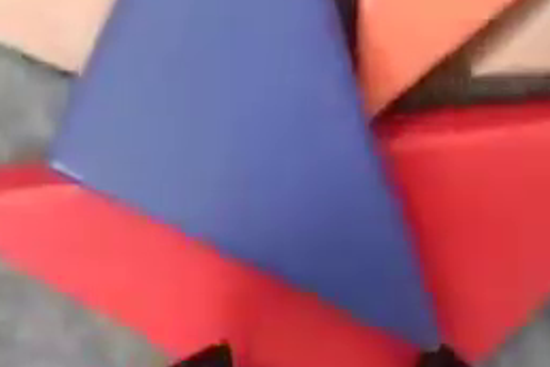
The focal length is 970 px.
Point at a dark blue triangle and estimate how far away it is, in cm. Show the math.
Location: (214, 116)
Opposite edges: (57, 129), (343, 37)
Size in pixels = sqrt((343 - 57)**2 + (129 - 37)**2) = 300 px
Real size ~ 3.4 cm
Distance from the camera = focal length * real size / size in pixels = 970 * 3.4 / 300 = 11.0 cm
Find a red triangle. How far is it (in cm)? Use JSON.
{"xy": [519, 190], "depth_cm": 11.6}
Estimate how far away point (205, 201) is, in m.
0.114
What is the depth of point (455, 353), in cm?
12.8
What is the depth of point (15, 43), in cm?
10.8
